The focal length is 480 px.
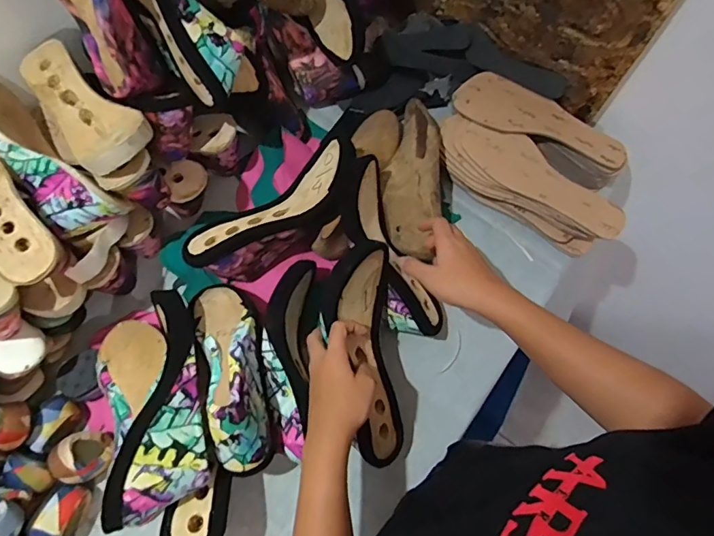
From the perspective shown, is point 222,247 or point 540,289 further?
point 540,289

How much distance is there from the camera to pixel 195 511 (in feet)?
1.549

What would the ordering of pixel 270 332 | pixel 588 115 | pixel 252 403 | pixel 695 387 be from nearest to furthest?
pixel 252 403, pixel 270 332, pixel 588 115, pixel 695 387

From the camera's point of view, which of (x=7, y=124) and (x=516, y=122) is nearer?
(x=7, y=124)

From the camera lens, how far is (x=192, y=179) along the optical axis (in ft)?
2.016

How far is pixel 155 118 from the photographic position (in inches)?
21.82

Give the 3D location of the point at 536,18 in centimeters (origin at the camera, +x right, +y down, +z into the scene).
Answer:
(23.3, -32.5, 62.0)

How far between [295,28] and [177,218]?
322 millimetres

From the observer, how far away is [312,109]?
29.30 inches

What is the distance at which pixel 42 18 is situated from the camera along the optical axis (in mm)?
591

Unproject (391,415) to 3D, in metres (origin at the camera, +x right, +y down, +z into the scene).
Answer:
(0.038, 0.165, 0.529)

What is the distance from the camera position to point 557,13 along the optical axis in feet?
1.960

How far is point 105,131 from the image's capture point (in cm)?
53.3

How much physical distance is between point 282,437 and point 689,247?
72.0 centimetres

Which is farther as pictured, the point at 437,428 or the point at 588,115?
the point at 588,115

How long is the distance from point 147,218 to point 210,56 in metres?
0.210

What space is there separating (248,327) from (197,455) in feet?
0.461

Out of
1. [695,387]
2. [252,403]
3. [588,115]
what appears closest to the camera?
[252,403]

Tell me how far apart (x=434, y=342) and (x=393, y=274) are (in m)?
0.114

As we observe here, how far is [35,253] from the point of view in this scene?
47.2cm

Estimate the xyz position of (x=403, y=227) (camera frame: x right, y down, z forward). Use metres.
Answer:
(0.061, -0.052, 0.616)

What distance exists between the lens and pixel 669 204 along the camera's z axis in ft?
2.441

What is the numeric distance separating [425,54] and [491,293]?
45.3 centimetres
